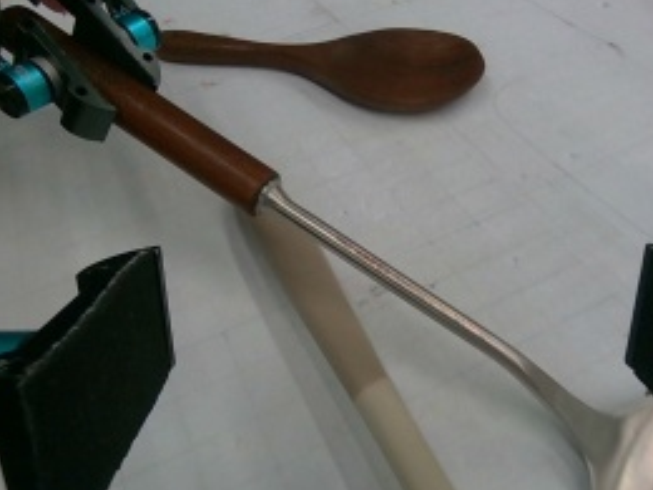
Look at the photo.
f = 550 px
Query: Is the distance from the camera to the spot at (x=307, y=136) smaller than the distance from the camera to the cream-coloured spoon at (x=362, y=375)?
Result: no
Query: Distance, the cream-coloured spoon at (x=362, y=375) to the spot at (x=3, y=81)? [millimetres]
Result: 150 mm
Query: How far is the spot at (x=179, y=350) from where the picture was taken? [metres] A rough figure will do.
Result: 0.21 m
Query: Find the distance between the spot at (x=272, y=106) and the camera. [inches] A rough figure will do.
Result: 13 in
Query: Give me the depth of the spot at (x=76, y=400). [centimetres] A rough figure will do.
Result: 7 cm
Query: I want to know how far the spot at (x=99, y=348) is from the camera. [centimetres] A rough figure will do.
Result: 7 cm
